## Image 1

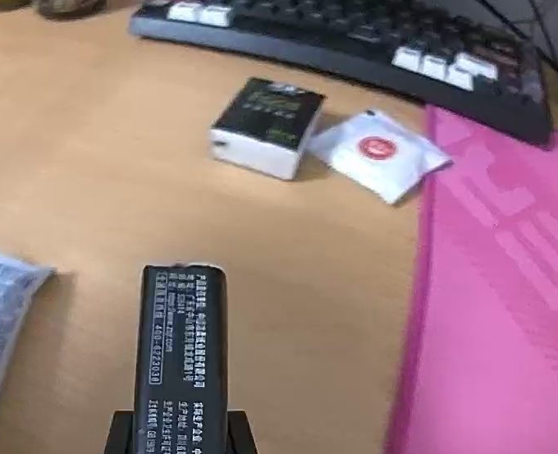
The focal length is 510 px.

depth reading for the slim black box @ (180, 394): 10 cm
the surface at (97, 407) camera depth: 17 cm
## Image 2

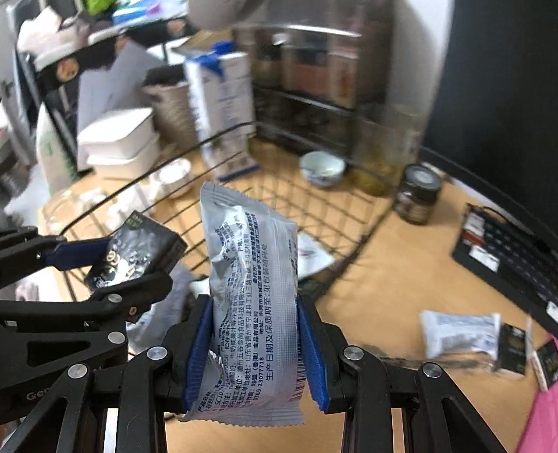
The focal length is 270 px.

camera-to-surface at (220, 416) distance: 9 cm
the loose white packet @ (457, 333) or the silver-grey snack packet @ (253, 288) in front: the silver-grey snack packet
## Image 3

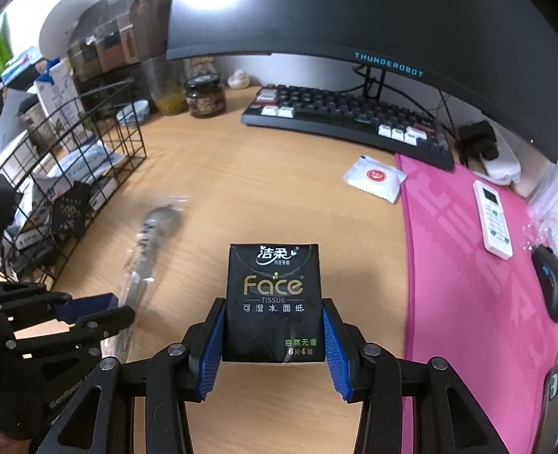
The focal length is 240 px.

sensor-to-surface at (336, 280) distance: 18 cm
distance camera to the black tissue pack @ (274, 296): 11 cm
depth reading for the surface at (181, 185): 25 cm
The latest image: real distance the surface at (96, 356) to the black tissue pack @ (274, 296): 10 cm
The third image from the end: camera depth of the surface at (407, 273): 24 cm
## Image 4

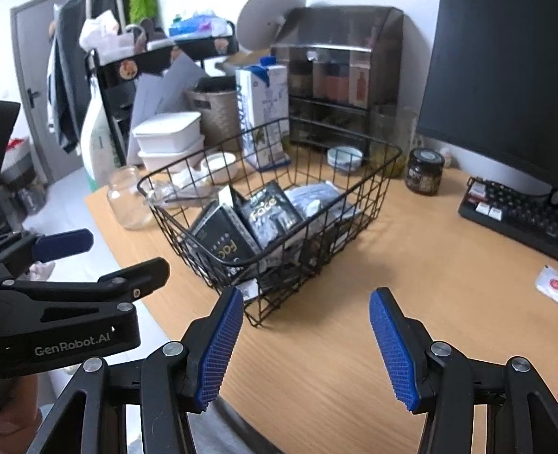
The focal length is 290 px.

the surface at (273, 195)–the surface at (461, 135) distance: 28 cm
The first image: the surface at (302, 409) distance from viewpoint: 19 cm
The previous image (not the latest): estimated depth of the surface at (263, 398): 13 cm
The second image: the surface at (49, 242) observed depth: 12 cm
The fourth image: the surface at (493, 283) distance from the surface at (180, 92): 73 cm
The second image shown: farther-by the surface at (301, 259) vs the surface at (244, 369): 20 cm
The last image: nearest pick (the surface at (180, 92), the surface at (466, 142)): the surface at (466, 142)
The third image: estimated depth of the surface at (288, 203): 23 cm
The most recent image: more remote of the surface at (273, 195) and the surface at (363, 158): the surface at (363, 158)
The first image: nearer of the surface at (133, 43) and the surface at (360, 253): the surface at (360, 253)
